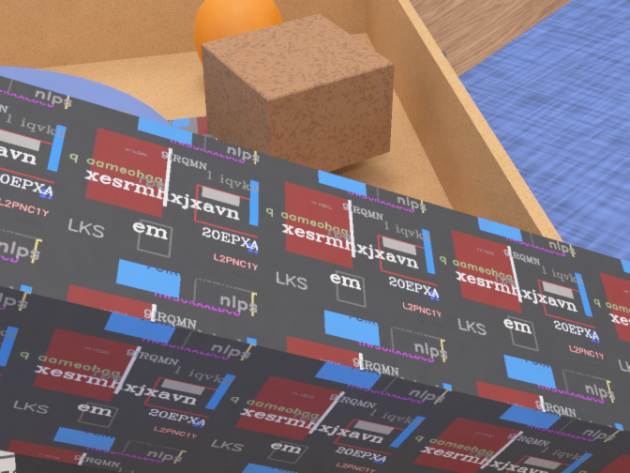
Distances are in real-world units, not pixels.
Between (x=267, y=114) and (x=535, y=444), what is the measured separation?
29.6cm

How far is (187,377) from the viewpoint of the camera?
23.9 cm

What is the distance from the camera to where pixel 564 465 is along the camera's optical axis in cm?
27.6

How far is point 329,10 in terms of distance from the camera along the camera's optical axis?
77.7 centimetres

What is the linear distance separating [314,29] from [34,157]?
14.55 inches

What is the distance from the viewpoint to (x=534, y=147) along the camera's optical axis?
0.62m

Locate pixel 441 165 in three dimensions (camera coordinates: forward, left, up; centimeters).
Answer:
(57.7, -7.4, 4.2)

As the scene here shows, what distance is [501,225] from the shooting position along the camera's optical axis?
298 mm

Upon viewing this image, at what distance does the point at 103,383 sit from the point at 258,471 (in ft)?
0.19

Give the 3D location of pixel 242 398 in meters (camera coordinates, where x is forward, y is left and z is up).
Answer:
(0.246, 0.018, -0.041)

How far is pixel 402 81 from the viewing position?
2.176 feet

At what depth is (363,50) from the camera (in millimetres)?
564

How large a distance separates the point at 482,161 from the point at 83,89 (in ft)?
0.81

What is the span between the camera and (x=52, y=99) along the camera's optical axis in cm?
25.3

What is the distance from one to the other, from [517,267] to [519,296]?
11 millimetres

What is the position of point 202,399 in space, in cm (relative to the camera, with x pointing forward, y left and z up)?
(24.6, 2.8, -4.1)

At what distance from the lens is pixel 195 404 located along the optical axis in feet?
0.81
